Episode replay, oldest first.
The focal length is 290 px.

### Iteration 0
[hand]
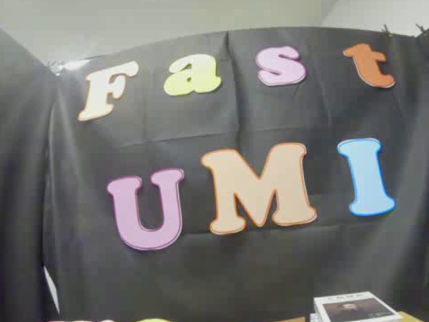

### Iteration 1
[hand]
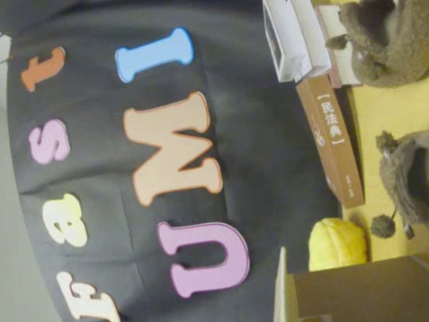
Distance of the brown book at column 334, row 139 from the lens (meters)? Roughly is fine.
0.50 meters
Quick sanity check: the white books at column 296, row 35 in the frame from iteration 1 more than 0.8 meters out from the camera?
no
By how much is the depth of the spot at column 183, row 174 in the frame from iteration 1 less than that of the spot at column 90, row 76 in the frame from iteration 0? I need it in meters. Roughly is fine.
0.34 meters
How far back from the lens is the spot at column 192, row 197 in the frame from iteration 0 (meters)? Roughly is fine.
1.04 meters
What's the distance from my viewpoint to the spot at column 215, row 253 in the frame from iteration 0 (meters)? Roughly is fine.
0.97 meters
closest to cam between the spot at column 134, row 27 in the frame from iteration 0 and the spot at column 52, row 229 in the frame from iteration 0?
the spot at column 52, row 229 in the frame from iteration 0
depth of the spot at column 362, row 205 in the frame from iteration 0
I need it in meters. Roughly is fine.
0.95 meters
